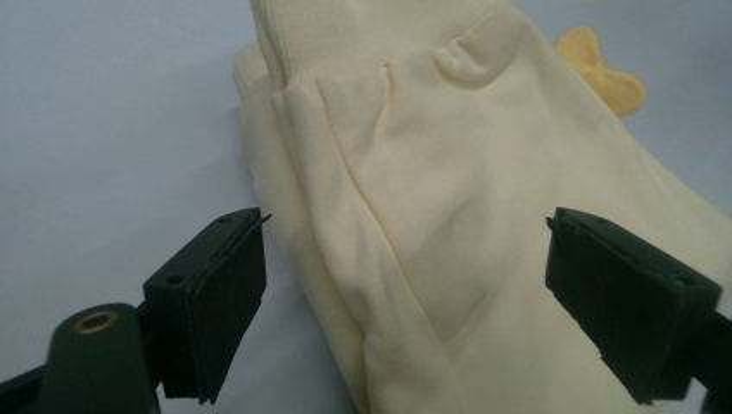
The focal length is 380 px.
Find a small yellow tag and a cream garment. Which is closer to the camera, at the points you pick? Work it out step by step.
Small yellow tag: pixel (618, 87), depth ≈ 16.2 cm
Cream garment: pixel (430, 131), depth ≈ 12.2 cm
Depths: 12.2 < 16.2
Closer to the camera: cream garment
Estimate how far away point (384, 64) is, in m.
0.12
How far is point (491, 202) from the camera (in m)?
0.13
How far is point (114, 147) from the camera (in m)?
0.15
